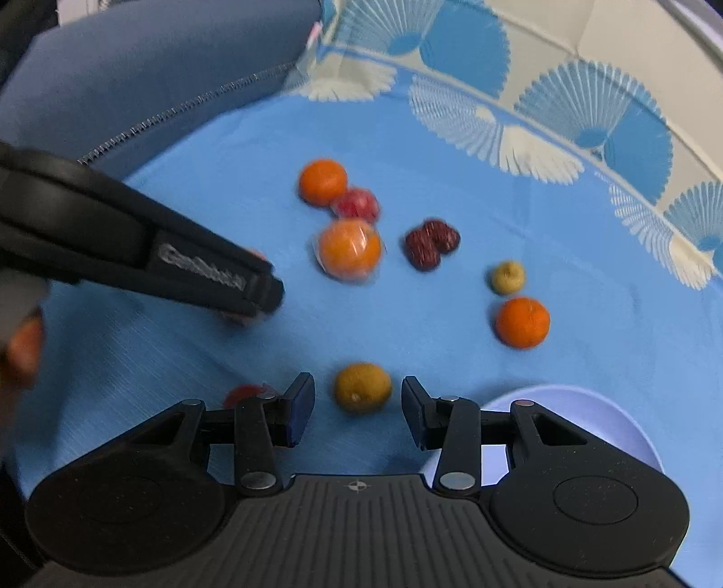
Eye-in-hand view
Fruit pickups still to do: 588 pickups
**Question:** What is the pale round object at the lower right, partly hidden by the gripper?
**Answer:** It is a lilac plate or shallow dish.

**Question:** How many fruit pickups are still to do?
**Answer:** 588 pickups

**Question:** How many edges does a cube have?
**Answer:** 12 edges

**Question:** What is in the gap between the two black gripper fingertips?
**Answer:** A round yellow-brown fruit is between the fingertips.

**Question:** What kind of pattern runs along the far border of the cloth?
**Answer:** Blue and cream fan shapes

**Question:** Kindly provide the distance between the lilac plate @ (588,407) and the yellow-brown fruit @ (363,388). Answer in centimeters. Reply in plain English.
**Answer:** That's roughly 13.7 centimeters.

